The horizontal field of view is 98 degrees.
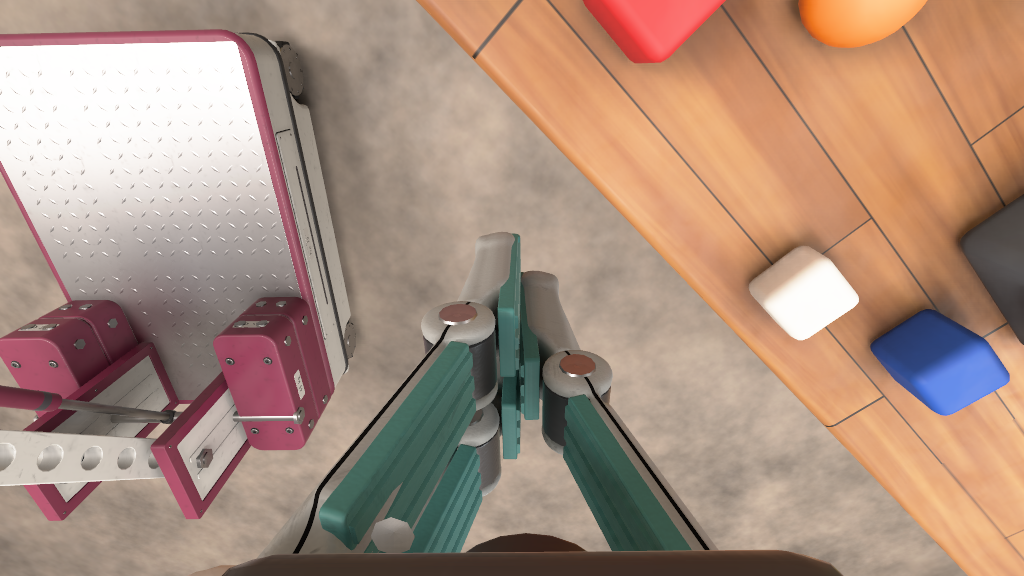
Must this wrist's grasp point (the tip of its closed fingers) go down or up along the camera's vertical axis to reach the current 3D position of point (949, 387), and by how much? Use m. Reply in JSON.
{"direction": "down", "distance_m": 0.062}

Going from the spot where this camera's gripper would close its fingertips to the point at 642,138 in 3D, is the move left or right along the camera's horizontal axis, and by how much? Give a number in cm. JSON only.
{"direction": "right", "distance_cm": 8.6}

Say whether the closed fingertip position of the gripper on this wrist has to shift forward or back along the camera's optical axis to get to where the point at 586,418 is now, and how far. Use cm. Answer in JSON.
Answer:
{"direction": "back", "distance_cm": 5.0}

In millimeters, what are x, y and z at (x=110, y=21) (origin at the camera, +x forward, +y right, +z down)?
(946, -849, -564)

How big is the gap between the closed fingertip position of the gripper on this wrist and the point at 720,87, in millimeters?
246

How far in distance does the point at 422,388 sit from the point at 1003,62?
1.360ft

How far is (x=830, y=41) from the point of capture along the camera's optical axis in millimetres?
247

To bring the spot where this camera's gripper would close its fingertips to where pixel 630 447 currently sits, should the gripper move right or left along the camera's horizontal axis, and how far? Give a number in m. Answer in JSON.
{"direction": "right", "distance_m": 0.018}

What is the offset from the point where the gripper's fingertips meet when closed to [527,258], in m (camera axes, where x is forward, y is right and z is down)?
(1.049, 0.039, -0.088)

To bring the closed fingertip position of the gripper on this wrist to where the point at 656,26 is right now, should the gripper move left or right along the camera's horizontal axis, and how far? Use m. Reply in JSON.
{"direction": "right", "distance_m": 0.070}

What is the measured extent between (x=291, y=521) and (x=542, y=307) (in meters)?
0.077

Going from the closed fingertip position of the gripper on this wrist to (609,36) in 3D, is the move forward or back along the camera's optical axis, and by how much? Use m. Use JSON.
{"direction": "forward", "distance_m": 0.142}

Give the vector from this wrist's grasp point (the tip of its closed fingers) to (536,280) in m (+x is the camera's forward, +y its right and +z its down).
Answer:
(0.001, 0.005, -0.012)

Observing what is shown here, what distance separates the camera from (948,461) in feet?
1.414

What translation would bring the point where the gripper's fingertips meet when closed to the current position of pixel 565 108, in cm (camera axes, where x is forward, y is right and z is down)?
(16.0, 3.3, -12.7)

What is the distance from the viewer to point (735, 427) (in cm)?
143.7

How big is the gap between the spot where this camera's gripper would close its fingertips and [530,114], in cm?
20.6

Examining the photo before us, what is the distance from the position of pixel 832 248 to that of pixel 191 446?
979 millimetres

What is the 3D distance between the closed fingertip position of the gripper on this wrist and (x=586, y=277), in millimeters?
1091

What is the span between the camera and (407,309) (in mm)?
1250
